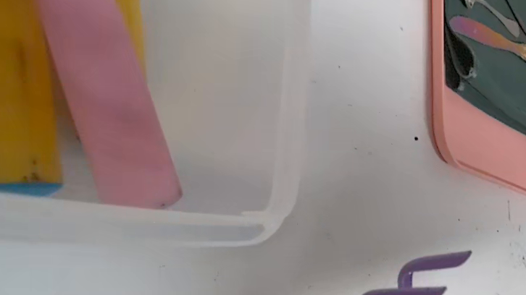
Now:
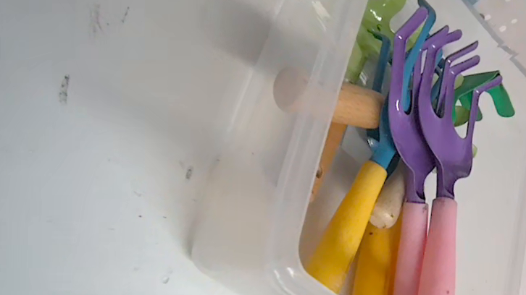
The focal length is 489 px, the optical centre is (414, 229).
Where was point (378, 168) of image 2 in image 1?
out of view
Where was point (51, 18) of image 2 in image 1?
out of view
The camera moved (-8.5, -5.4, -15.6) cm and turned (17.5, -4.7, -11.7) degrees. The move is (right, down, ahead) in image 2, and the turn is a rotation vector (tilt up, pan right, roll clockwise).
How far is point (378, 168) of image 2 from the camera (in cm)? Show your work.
Match in image 1: out of view, so can't triangulate
Depth ≈ 31.3 cm
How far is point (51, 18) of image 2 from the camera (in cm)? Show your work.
Match in image 1: out of view, so can't triangulate
Depth ≈ 21.2 cm
